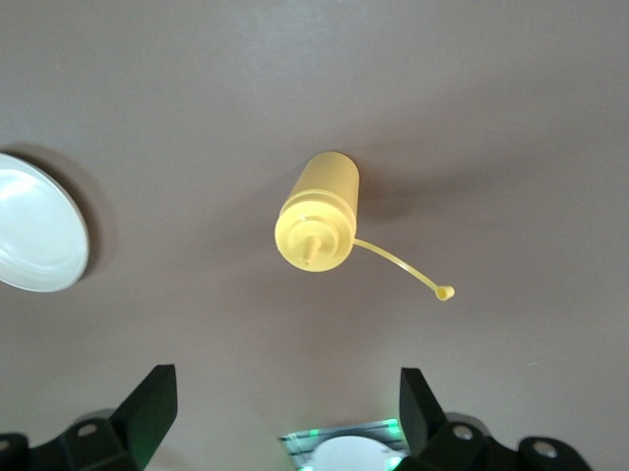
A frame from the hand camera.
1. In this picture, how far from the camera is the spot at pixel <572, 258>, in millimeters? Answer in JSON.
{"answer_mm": 448}
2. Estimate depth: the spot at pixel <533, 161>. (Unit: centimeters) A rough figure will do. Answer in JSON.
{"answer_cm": 41}
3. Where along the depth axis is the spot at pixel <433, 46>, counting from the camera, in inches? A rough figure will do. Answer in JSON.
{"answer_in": 15}
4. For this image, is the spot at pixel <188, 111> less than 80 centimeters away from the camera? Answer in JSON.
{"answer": true}
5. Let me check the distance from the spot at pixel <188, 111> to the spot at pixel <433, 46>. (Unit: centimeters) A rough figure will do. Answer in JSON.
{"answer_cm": 27}
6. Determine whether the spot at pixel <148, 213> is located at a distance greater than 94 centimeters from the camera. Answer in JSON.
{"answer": false}
